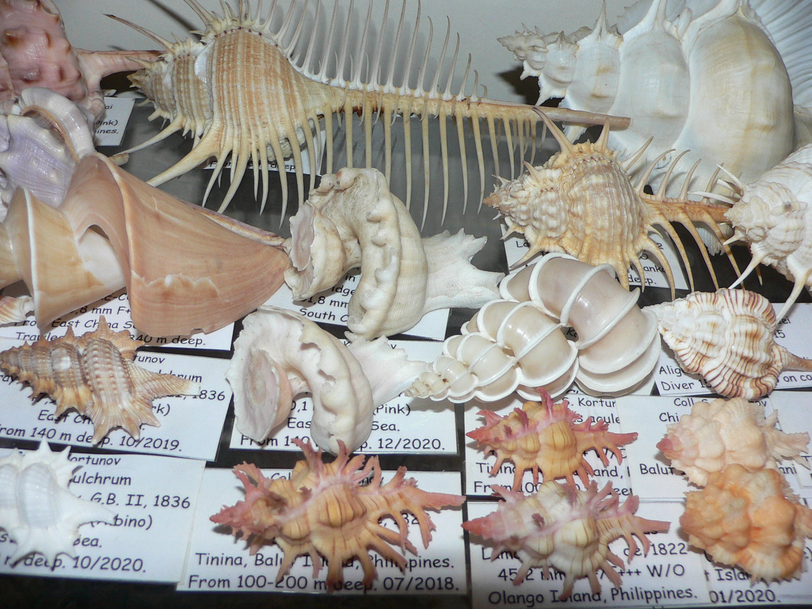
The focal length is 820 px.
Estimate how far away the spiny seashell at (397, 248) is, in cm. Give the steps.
Edges: (310, 192), (487, 300)
Real size ≈ 5.8 cm
Size in the image = sqrt((487 - 310)^2 + (300 - 192)^2) = 207 px
Distance = focal length * real size / size in the image = 820 * 5.8 / 207 = 23.0 cm
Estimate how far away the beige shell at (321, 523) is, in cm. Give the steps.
Edges: (233, 506), (461, 504)
Real size ≈ 5.0 cm
Size in the image = sqrt((461 - 233)^2 + (506 - 504)^2) = 228 px
Distance = focal length * real size / size in the image = 820 * 5.0 / 228 = 18.0 cm
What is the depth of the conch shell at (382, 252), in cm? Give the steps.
Edges: (313, 189), (492, 298)
Real size ≈ 5.9 cm
Size in the image = sqrt((492 - 313)^2 + (298 - 189)^2) = 210 px
Distance = focal length * real size / size in the image = 820 * 5.9 / 210 = 23.0 cm
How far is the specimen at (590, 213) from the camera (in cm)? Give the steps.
Edges: (499, 179), (723, 235)
Real size ≈ 6.7 cm
Size in the image = sqrt((723 - 499)^2 + (235 - 179)^2) = 231 px
Distance = focal length * real size / size in the image = 820 * 6.7 / 231 = 23.8 cm
